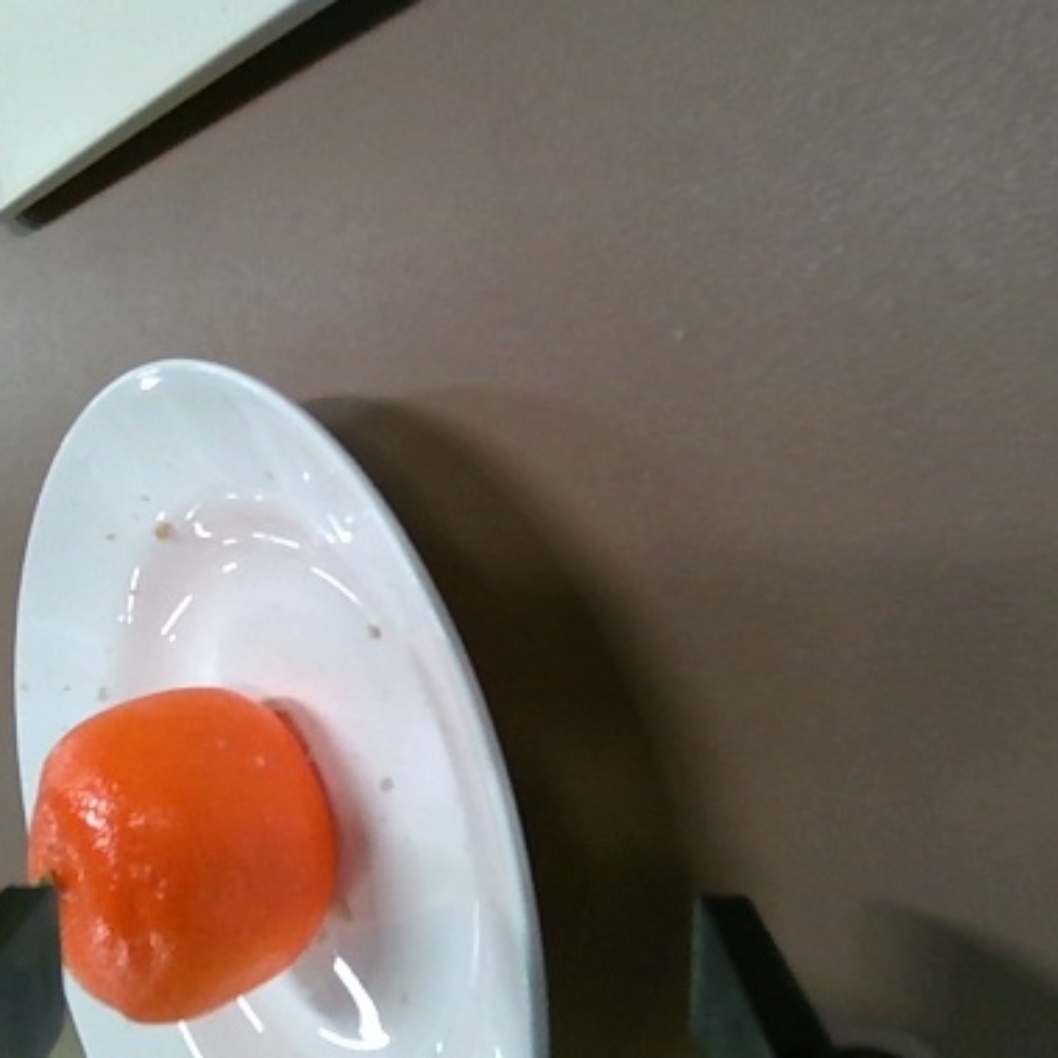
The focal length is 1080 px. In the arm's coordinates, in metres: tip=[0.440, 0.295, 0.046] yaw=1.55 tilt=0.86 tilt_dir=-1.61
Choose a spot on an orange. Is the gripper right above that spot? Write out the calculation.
Orange: pixel (182, 825)
Where the gripper would land: (615, 827)
Gap right in the image ≈ -0.080 m
Gap up in the image ≈ -0.010 m
Image right, in the arm's axes = (cos(yaw), sin(yaw)) = (cos(1.55), sin(1.55)) = (0.021, 1.000)
Image up, in the arm's axes = (-sin(yaw), cos(yaw)) = (-1.000, 0.021)
Move = gap right × image right + gap up × image up = -0.080 × (0.021, 1.000) + (-0.010) × (-1.000, 0.021) = (0.008, -0.080) m
New position = tip + move = (0.440, 0.295) + (0.008, -0.080) = (0.448, 0.215) m
Distance to move = √(0.008² + (-0.080)²) = 0.080 m
Lined up (within 0.02 m)? 0.080 ≥ 0.02, so no
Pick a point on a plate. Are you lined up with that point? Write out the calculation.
Plate: pixel (212, 547)
Where the gripper would land: (615, 827)
Gap right in the image ≈ -0.123 m
Gap up in the image ≈ 0.043 m
Image right, in the arm's axes = (cos(yaw), sin(yaw)) = (cos(1.55), sin(1.55)) = (0.021, 1.000)
Image up, in the arm's axes = (-sin(yaw), cos(yaw)) = (-1.000, 0.021)
Move = gap right × image right + gap up × image up = -0.123 × (0.021, 1.000) + 0.043 × (-1.000, 0.021) = (-0.046, -0.122) m
New position = tip + move = (0.440, 0.295) + (-0.046, -0.122) = (0.394, 0.173) m
Distance to move = √((-0.046)² + (-0.122)²) = 0.130 m
Lined up (within 0.02 m)? 0.130 ≥ 0.02, so no
